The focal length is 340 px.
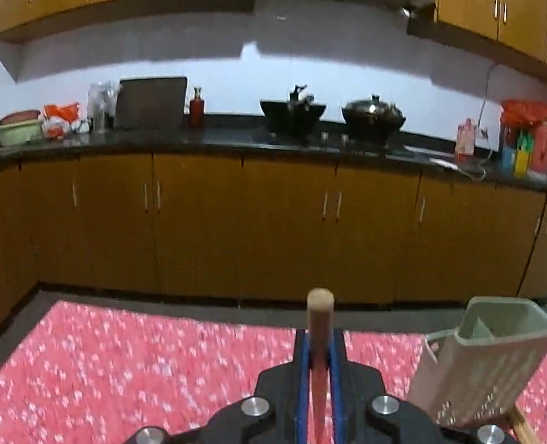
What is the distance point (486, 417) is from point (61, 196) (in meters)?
1.70

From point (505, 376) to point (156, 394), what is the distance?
0.36m

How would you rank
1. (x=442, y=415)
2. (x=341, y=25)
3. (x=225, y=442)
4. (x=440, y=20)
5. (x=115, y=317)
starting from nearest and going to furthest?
(x=225, y=442) < (x=442, y=415) < (x=115, y=317) < (x=440, y=20) < (x=341, y=25)

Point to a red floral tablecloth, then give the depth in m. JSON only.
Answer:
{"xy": [109, 394], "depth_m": 0.316}

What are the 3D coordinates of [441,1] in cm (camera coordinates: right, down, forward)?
(77.3, -113.0, 129.2)

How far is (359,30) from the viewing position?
5.542 feet

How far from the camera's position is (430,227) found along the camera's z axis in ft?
4.76

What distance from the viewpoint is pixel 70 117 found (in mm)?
1739

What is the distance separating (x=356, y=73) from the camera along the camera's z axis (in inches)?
69.62

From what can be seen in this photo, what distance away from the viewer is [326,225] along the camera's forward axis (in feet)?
4.77

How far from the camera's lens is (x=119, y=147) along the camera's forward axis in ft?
4.41

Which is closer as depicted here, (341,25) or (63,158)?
(63,158)

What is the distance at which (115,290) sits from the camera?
1.57 m

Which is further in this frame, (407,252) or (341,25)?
(341,25)

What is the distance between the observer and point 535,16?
1.25 m

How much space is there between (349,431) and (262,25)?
78.59 inches

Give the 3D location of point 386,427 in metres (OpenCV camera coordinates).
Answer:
(0.024, 0.045, 0.062)

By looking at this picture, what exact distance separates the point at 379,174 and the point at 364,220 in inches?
8.30
